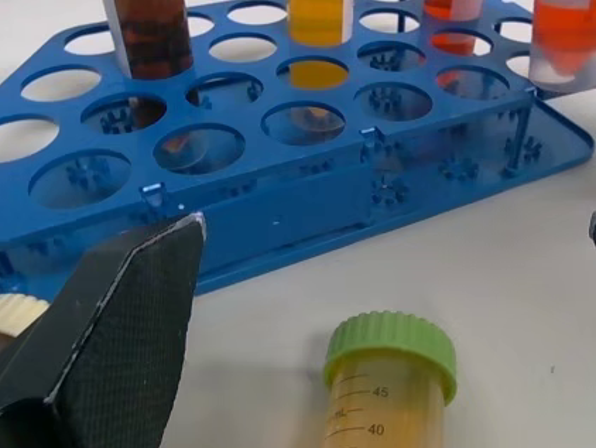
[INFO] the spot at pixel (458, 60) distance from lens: 22.1 cm
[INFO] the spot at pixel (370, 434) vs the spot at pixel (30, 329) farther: the spot at pixel (370, 434)
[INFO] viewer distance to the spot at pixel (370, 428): 13.1 cm
